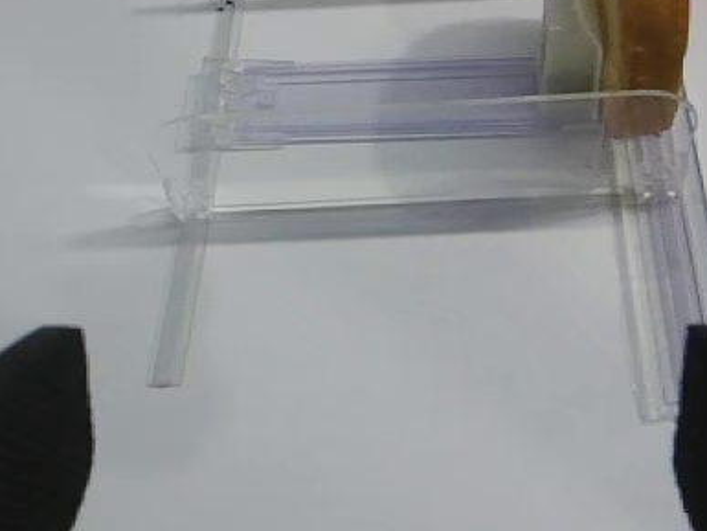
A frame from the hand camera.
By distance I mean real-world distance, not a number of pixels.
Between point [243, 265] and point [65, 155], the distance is 0.092 m.
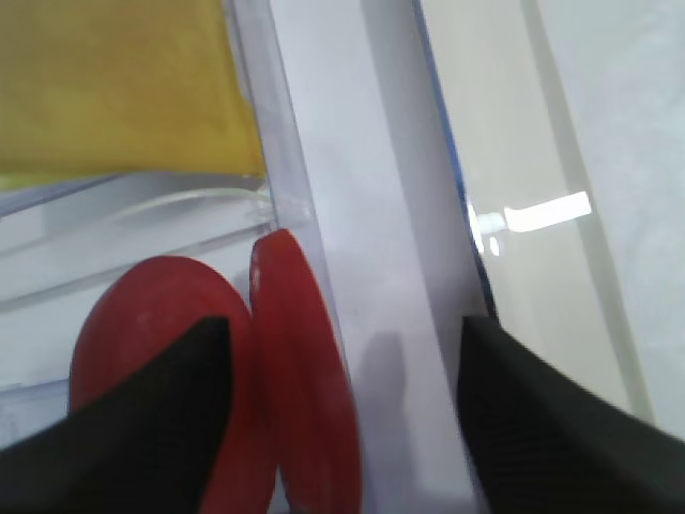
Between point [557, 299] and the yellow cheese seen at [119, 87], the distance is 0.137 m.
